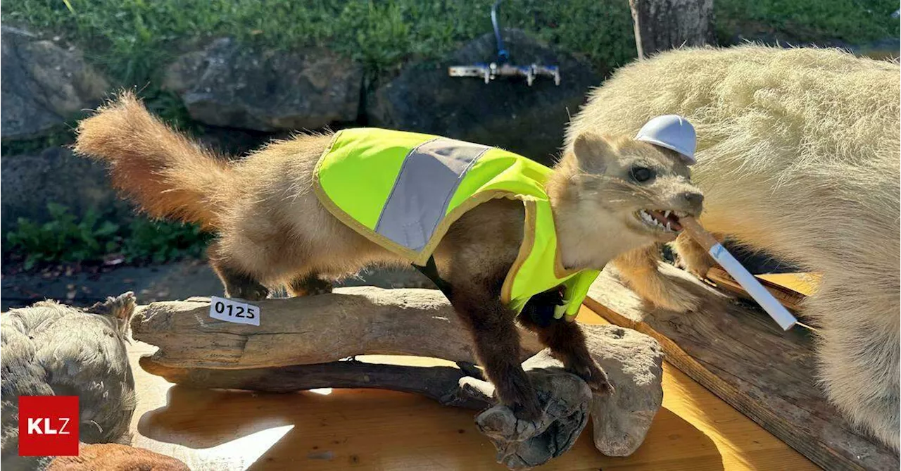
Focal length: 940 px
Looking at the picture, what's the actual width of the cream-colored taxidermy animal at 324,246, in inches? Number only.
Answer: 5
Would you say the weathered wood branch at 405,331 is wider than 8.3 in? Reply YES or NO.
Answer: NO
How long is the white cigarette paper at 753,287 at its longest point, in inches? Number only.
Answer: 4
wondering how long the weathered wood branch at 405,331 is
In inches, please. Number only.
Answer: 21
Which is nearest the camera out of the weathered wood branch at 405,331 and the white hard hat at 670,135?
Answer: white hard hat
what depth is the grey stone at 488,102 at
In inches, please. Number only.
Answer: 72
